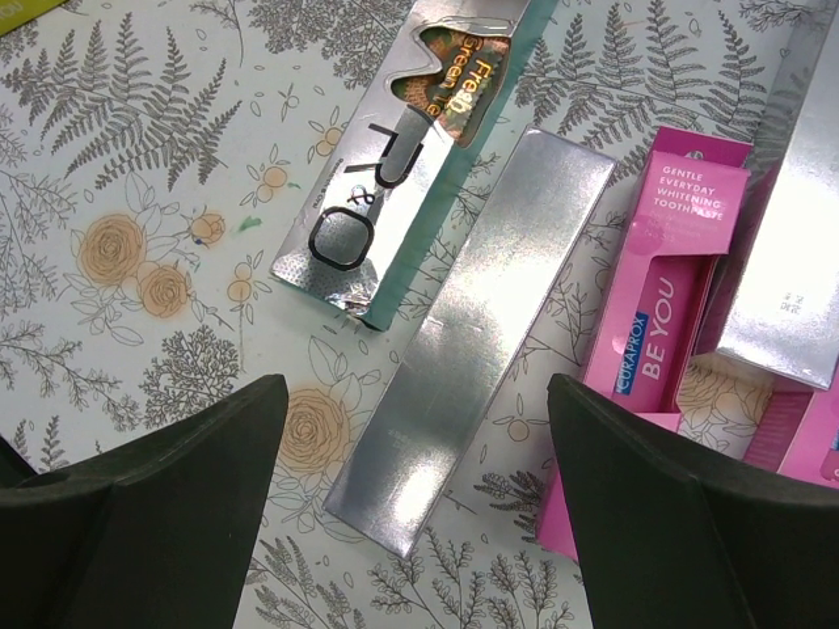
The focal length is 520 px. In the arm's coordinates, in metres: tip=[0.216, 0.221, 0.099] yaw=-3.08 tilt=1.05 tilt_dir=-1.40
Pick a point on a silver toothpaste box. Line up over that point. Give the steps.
Silver toothpaste box: at (774, 308)
Going straight down, the gripper lands at: (437, 391)
Offset right in the image ≈ 0.117 m
Offset up in the image ≈ 0.028 m
Image right, in the arm's axes = (cos(yaw), sin(yaw)) = (cos(-3.08), sin(-3.08)) = (-0.998, -0.062)
Image up, in the arm's axes = (-sin(yaw), cos(yaw)) = (0.062, -0.998)
Move = offset right * image right + offset up * image up = 0.117 * (-0.998, -0.062) + 0.028 * (0.062, -0.998) = (-0.115, -0.035) m
Goal = tip + move = (0.216, 0.221) + (-0.115, -0.035) = (0.101, 0.186) m
Distance to move = sqrt((-0.115)^2 + (-0.035)^2) = 0.120 m
Lined up before the move (within 0.02 m)? 0.120 >= 0.02, so no
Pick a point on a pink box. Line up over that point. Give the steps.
Pink box: at (695, 177)
Going straight down, the gripper lands at: (437, 391)
Offset right in the image ≈ 0.098 m
Offset up in the image ≈ 0.081 m
Image right, in the arm's axes = (cos(yaw), sin(yaw)) = (cos(-3.08), sin(-3.08)) = (-0.998, -0.062)
Image up, in the arm's axes = (-sin(yaw), cos(yaw)) = (0.062, -0.998)
Move = offset right * image right + offset up * image up = 0.098 * (-0.998, -0.062) + 0.081 * (0.062, -0.998) = (-0.093, -0.087) m
Goal = tip + move = (0.216, 0.221) + (-0.093, -0.087) = (0.123, 0.134) m
Distance to move = sqrt((-0.093)^2 + (-0.087)^2) = 0.127 m
Lined up before the move (within 0.02 m)? 0.127 >= 0.02, so no
